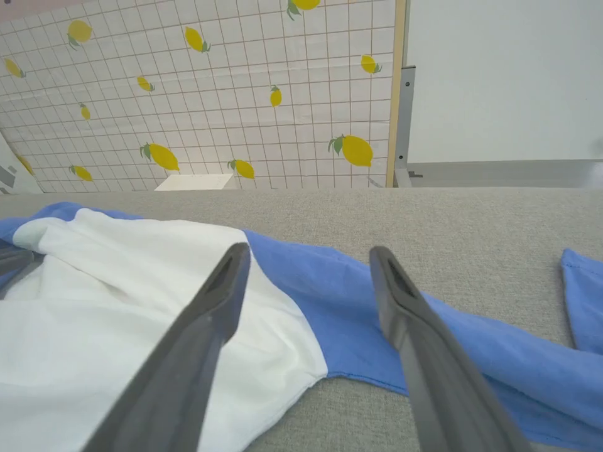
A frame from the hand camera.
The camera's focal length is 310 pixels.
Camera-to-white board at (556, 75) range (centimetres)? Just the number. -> 81.7
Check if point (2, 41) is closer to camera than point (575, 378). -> No.
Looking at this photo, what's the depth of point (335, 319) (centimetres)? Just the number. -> 20.7
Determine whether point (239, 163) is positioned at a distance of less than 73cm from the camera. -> No.
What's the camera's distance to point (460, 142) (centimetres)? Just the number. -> 96.7
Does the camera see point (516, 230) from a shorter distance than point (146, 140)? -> Yes.
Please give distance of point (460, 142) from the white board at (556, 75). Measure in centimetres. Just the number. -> 28.4
